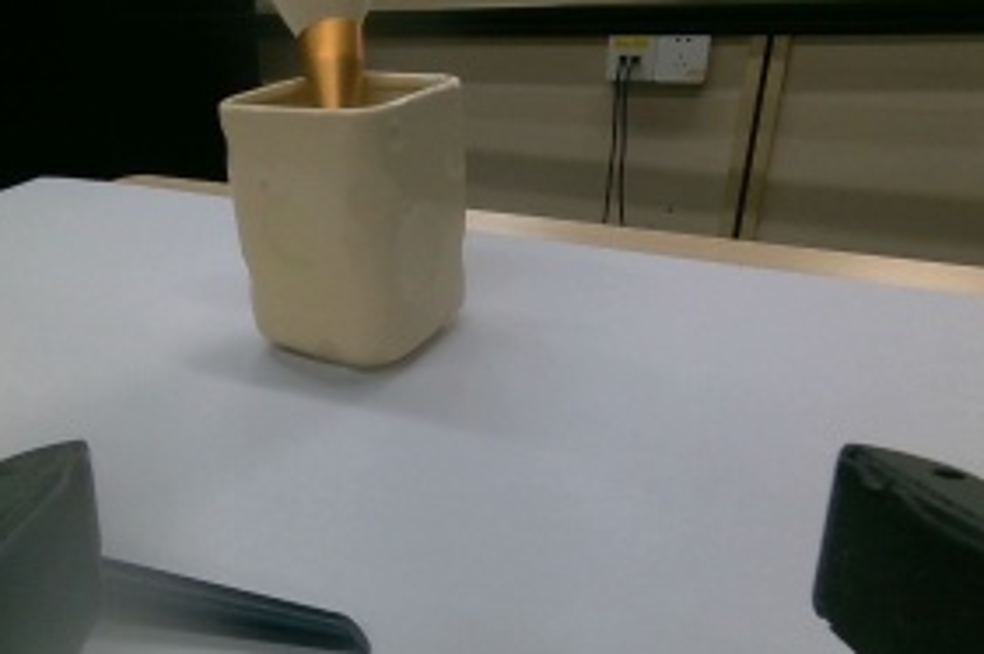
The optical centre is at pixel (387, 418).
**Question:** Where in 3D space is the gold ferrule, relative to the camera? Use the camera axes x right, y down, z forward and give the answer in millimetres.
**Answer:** (-24, -161, 323)

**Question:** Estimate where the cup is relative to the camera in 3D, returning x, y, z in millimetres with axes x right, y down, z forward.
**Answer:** (-14, -90, 279)

